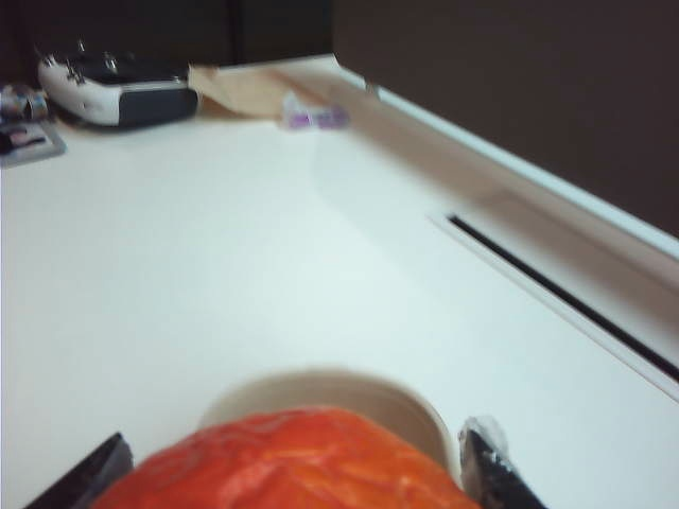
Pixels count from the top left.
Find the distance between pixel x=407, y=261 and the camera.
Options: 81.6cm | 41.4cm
41.4cm
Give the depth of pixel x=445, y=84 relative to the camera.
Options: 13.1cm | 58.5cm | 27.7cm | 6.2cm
58.5cm
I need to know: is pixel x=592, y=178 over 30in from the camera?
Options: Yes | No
No
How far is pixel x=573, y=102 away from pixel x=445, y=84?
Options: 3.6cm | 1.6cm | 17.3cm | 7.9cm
17.3cm
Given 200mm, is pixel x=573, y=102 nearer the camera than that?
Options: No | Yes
No
